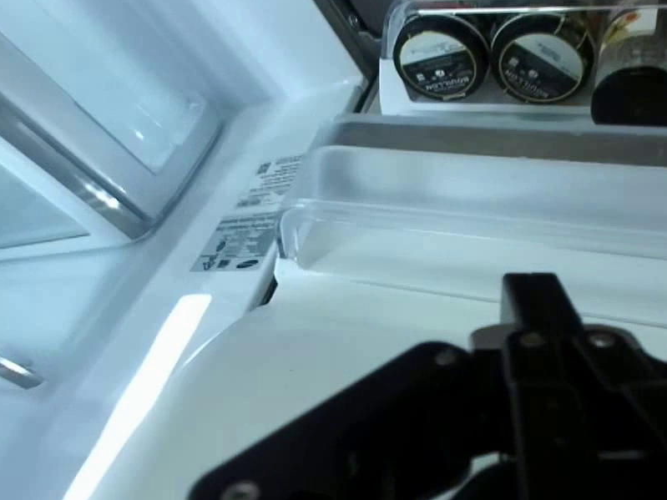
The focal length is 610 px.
Along the viewing direction, how far away is the surface at x=320, y=487? Answer: 8.9 cm.
In the actual world, the surface at x=332, y=143 is how far from the surface at x=431, y=266? Answer: 9.1 cm.
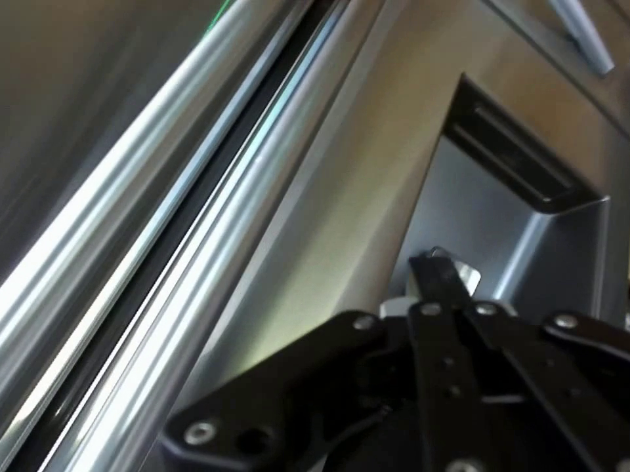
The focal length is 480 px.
Along the viewing direction, how far away is the surface at x=455, y=451? Answer: 7.2 cm.
In the actual world, the surface at x=394, y=421 is how far from the surface at x=455, y=451? Answer: 2.0 cm.
